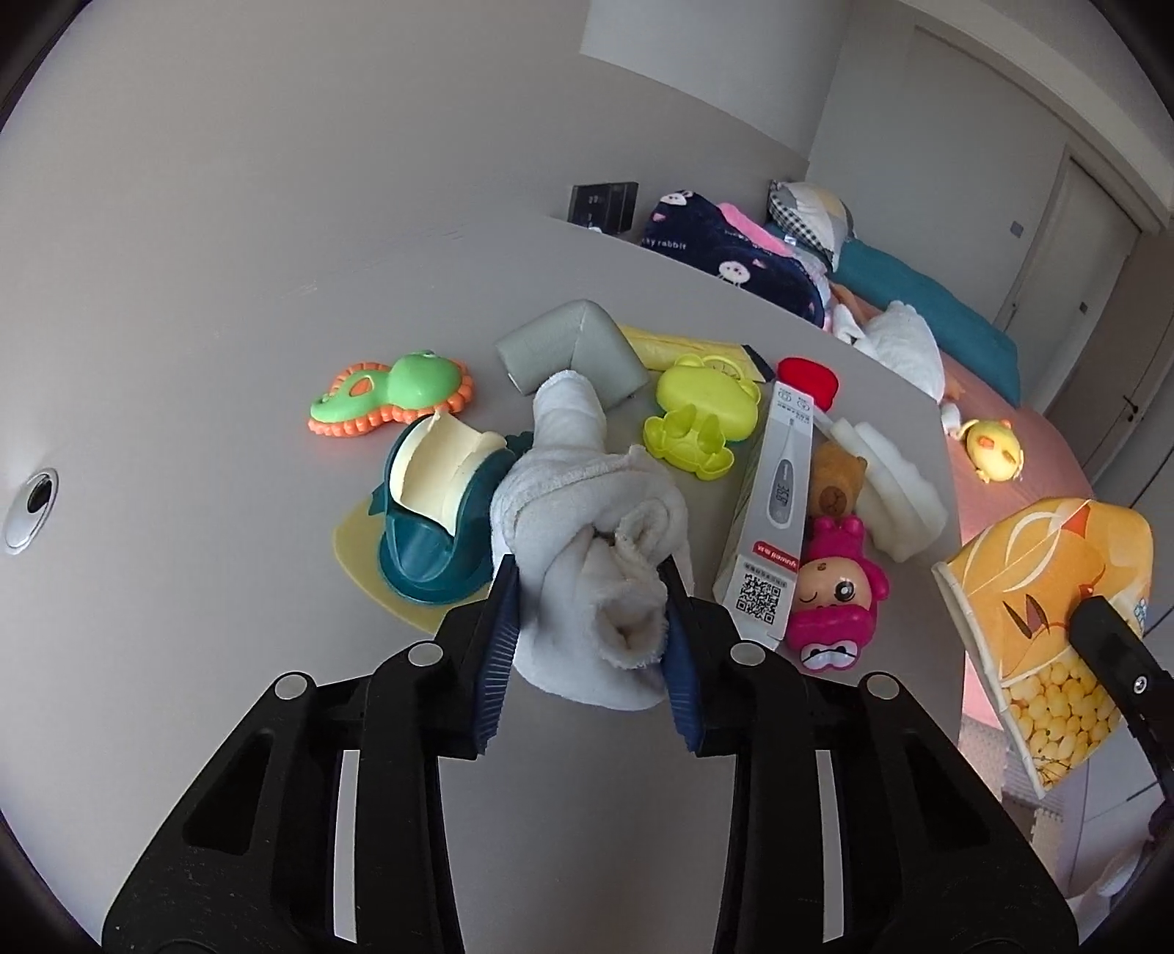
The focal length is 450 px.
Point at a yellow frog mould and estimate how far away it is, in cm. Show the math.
Position in the image: (696, 448)
Opposite edges: (647, 418), (734, 460)
Apparent span = sqrt((734 - 647)^2 + (460 - 418)^2) = 97 px
Real span ≈ 4.7 cm
Distance from the camera = focal length * real span / apparent span = 450 * 4.7 / 97 = 21.8 cm
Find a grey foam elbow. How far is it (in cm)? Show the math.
Position in the image: (573, 344)
Opposite edges: (523, 395), (621, 331)
Apparent span = sqrt((621 - 523)^2 + (395 - 331)^2) = 117 px
Real span ≈ 6.0 cm
Distance from the camera = focal length * real span / apparent span = 450 * 6.0 / 117 = 23.1 cm
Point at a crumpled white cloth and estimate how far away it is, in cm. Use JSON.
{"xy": [587, 529], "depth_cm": 11.0}
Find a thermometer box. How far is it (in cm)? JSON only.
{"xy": [771, 529], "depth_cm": 16.7}
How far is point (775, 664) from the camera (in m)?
0.072
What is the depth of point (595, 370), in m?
0.226
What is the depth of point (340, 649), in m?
0.127
